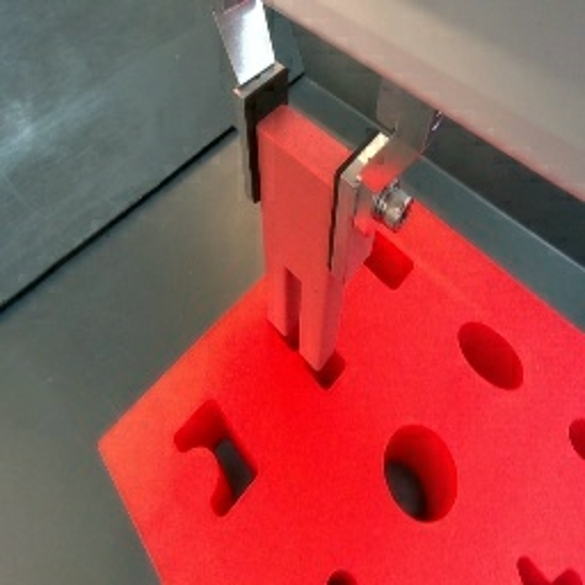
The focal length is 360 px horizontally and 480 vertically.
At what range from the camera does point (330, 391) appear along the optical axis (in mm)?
192

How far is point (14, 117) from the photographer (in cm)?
28.0

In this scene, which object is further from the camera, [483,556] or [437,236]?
[437,236]

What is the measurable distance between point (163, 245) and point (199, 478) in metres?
0.174

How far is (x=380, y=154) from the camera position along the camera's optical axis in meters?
0.105

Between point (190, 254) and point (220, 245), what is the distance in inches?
1.00

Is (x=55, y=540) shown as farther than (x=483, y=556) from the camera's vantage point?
Yes

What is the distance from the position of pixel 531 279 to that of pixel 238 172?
26.0cm

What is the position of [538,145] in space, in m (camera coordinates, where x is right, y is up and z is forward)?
(0.046, 0.020, 0.064)

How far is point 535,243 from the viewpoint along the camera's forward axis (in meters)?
0.297

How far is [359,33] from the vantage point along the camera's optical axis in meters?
0.081

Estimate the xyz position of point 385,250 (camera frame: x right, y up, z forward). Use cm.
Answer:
(6.8, 2.2, 24.4)

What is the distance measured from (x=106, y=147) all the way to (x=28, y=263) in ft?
0.315

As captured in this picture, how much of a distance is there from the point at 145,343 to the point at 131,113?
0.165 metres

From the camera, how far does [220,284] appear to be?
0.285 meters

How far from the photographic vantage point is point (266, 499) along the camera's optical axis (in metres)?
0.169

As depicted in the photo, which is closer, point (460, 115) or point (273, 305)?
point (460, 115)

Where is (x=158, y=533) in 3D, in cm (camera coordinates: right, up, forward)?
(-5.9, -8.4, 16.3)

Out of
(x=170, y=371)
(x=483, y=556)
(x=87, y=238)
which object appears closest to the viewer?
(x=483, y=556)

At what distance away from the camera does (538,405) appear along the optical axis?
0.611 ft

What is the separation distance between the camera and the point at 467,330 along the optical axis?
212 millimetres

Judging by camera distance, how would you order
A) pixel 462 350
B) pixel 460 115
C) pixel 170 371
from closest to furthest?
pixel 460 115
pixel 170 371
pixel 462 350

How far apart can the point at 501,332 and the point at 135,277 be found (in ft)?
0.862
